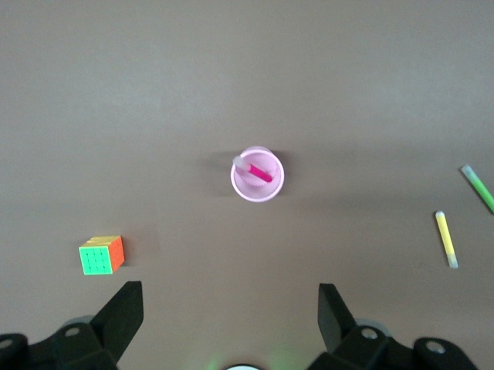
(1) How should the TCP move vertically in its camera image, up or down, to point straight at the pink marker? Use a full sentence.
Solution: In the gripper's camera frame, the direction toward the pink marker is up.
(2) From the tips of the fingers, how far is it to the pink cup? No need to be exact. Use a full sentence.
Solution: The gap between the jaw tips and the pink cup is about 42 cm.
(3) Depth of the pink marker from the viewer? No need to be exact. Use a full sentence.
Solution: Relative to the camera, the pink marker sits at a depth of 49 cm.
